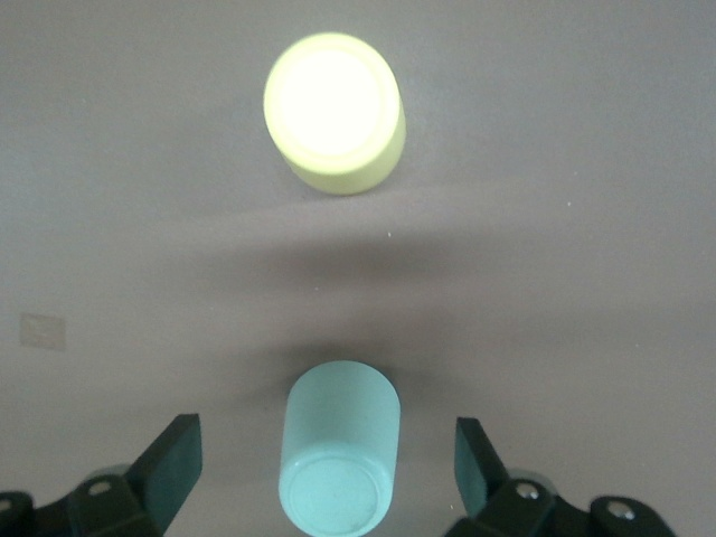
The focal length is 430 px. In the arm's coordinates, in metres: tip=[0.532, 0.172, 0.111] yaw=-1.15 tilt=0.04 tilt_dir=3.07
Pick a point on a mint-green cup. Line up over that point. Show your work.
Mint-green cup: at (341, 427)
Spot straight below the gripper: (345, 335)
Offset right in the picture ~ 0.000 m
Offset up in the picture ~ -0.027 m
Picture right, in the arm's axes = (cos(yaw), sin(yaw)) = (cos(-1.15), sin(-1.15)) = (0.408, -0.913)
Picture up, in the arm's axes = (-sin(yaw), cos(yaw)) = (0.913, 0.408)
Move = offset right * picture right + offset up * picture up = 0.000 * (0.408, -0.913) + (-0.027) * (0.913, 0.408) = (-0.025, -0.011) m
Target = tip + move = (0.532, 0.172) + (-0.025, -0.011) = (0.507, 0.161) m
Length of the move = sqrt((-0.025)**2 + (-0.011)**2) = 0.027 m
Lined up before moving (within 0.02 m)? 0.027 >= 0.02, so no
